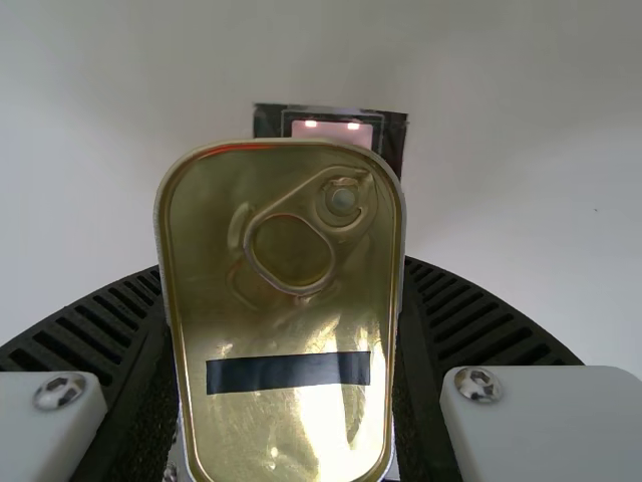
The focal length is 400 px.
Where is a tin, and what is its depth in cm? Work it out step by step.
Position in the image: (286, 325)
Opposite edges: (166, 310), (396, 310)
Size in the image = 396 - 166 = 230 px
Actual size: about 5.2 cm
Distance = focal length * actual size / size in the image = 400 * 5.2 / 230 = 9.0 cm
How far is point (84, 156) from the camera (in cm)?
19.1
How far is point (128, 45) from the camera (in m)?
0.173
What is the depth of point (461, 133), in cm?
17.5
